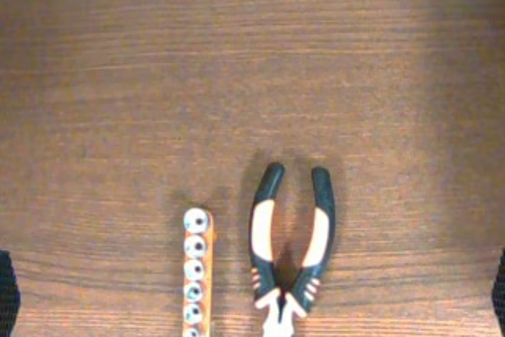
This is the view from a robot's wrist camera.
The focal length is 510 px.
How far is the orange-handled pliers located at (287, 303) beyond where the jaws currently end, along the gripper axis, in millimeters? 154 millimeters
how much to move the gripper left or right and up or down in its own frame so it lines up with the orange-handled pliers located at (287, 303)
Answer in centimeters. 1.8 centimeters to the right and 18.1 centimeters down
